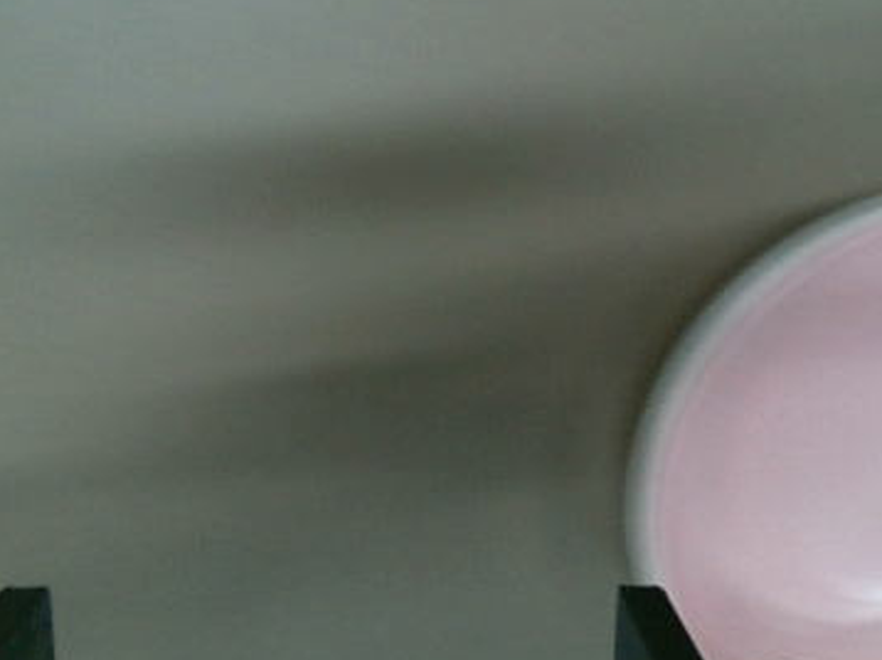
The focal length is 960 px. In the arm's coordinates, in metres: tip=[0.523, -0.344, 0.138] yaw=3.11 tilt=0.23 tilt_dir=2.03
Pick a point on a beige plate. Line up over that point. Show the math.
Beige plate: at (656, 414)
Where the gripper would land: (311, 314)
Offset right in the image ≈ 0.108 m
Offset up in the image ≈ -0.035 m
Image right, in the arm's axes = (cos(yaw), sin(yaw)) = (cos(3.11), sin(3.11)) = (-1.000, 0.032)
Image up, in the arm's axes = (-sin(yaw), cos(yaw)) = (-0.032, -1.000)
Move = offset right · image right + offset up · image up = 0.108 · (-1.000, 0.032) + (-0.035) · (-0.032, -1.000) = (-0.107, 0.038) m
Goal = tip + move = (0.523, -0.344) + (-0.107, 0.038) = (0.416, -0.306) m
Length of the move = √((-0.107)² + 0.038²) = 0.114 m
Lined up before the move (within 0.02 m)? 0.114 ≥ 0.02, so no
